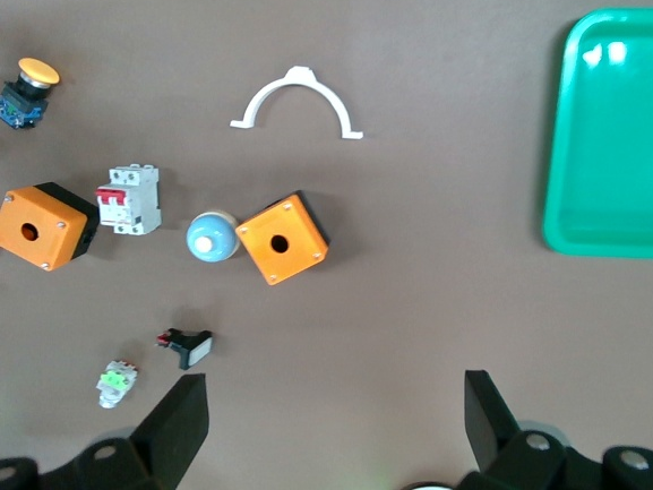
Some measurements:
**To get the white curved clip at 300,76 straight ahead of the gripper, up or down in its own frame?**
Up

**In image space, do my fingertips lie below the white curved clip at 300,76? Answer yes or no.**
Yes

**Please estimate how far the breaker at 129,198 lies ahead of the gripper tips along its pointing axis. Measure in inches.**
Approximately 13.0 in

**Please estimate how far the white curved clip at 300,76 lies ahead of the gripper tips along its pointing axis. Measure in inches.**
Approximately 13.6 in

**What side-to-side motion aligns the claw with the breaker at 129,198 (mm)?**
Left: 248 mm

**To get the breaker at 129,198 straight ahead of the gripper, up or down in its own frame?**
Up

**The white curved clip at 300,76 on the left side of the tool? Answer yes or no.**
Yes

